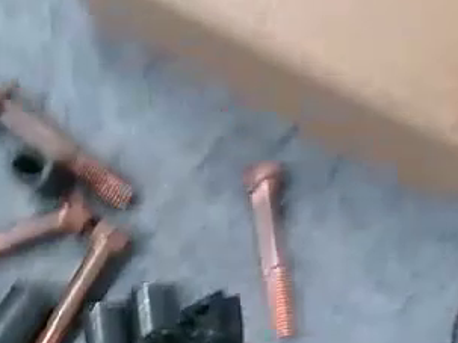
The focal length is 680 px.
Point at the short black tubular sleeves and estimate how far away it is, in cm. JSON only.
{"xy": [108, 336], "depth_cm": 26.1}
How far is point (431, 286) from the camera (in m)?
0.29
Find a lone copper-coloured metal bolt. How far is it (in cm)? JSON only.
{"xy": [268, 250], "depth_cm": 27.8}
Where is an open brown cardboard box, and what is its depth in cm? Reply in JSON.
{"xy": [318, 97], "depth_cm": 25.3}
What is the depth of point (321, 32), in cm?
30.3
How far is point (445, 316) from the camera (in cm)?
28.6
